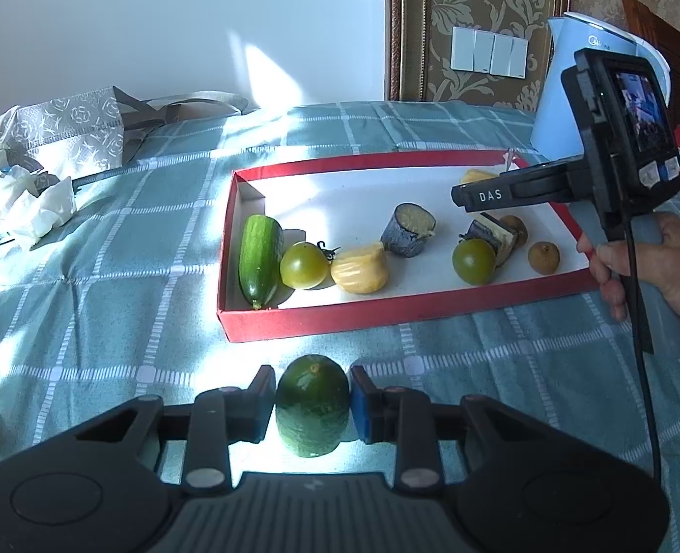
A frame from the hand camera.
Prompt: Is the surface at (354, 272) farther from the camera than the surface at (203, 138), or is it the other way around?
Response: the surface at (203, 138)

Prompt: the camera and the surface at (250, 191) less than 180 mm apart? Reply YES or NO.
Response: NO

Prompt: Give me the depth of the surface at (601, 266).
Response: 195 mm

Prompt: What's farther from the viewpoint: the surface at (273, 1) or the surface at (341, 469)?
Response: the surface at (273, 1)

